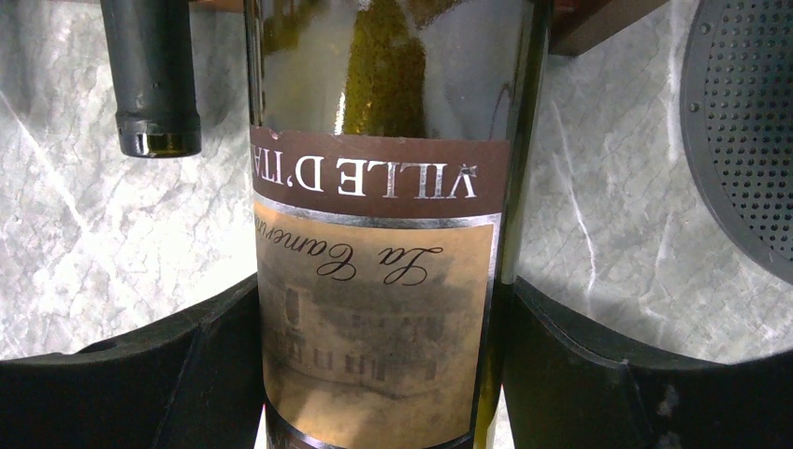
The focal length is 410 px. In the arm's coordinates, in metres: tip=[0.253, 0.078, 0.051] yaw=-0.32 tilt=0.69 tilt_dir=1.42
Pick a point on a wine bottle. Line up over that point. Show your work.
Wine bottle: pixel (395, 81)
Where the gripper would land: (405, 244)
Error right in the image: about 0.015 m (measured parallel to the ground, though from here the point appears left of the landing spot)
Error up in the image: about 0.058 m
Image right, in the arm's axes = (cos(yaw), sin(yaw)) = (cos(-0.32), sin(-0.32)) = (0.949, -0.315)
Image up, in the arm's axes = (-sin(yaw), cos(yaw)) = (0.315, 0.949)
Move = error right * image right + error up * image up = 0.015 * (0.949, -0.315) + 0.058 * (0.315, 0.949) = (0.033, 0.050) m
Goal = tip + move = (0.253, 0.078) + (0.033, 0.050) = (0.286, 0.128) m
Length of the move = sqrt(0.033^2 + 0.050^2) = 0.060 m
Already lined up (within 0.02 m)? 0.060 >= 0.02, so no
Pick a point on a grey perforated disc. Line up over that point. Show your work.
Grey perforated disc: pixel (736, 84)
Where the gripper would land: (405, 244)
Error right in the image: about 0.135 m
Error up in the image: about 0.069 m
Image right, in the arm's axes = (cos(yaw), sin(yaw)) = (cos(-0.32), sin(-0.32)) = (0.949, -0.315)
Image up, in the arm's axes = (-sin(yaw), cos(yaw)) = (0.315, 0.949)
Move = error right * image right + error up * image up = 0.135 * (0.949, -0.315) + 0.069 * (0.315, 0.949) = (0.150, 0.023) m
Goal = tip + move = (0.253, 0.078) + (0.150, 0.023) = (0.403, 0.101) m
Length of the move = sqrt(0.150^2 + 0.023^2) = 0.152 m
Already lined up (within 0.02 m)? 0.152 >= 0.02, so no
